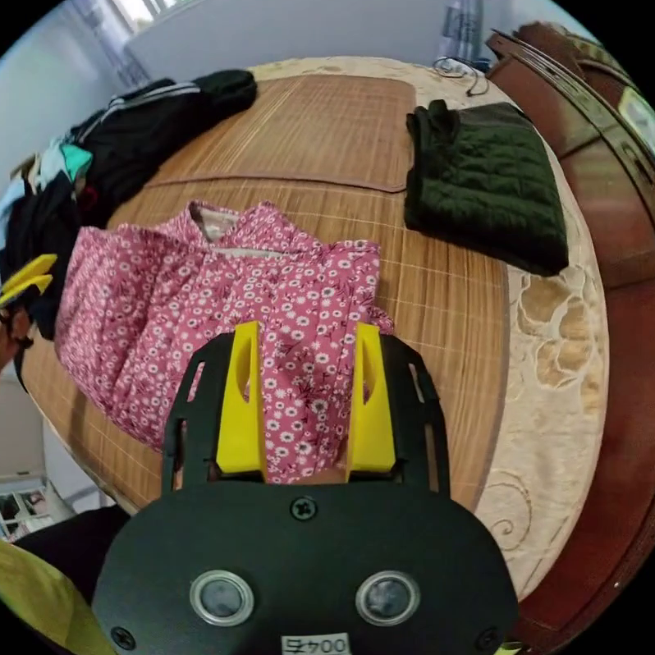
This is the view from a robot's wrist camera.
Of the pair pixel column 354, row 493 and pixel column 135, row 501, the one farther out is pixel column 135, row 501.
Measured from the camera, the closer of pixel column 483, row 190 and pixel column 133, row 171 is pixel column 483, row 190.
From the lens, pixel column 482, row 342 is about 0.267 meters away.
From the viewpoint of this photo, pixel column 372, row 201 is 0.331 meters away.
Between pixel column 135, row 501 and pixel column 483, row 190, the distance is 0.746 meters.
The camera depth at pixel column 489, row 234 is 0.253 meters.
The straight-line distance between pixel column 482, row 342 and pixel column 133, row 171 is 0.824 meters.
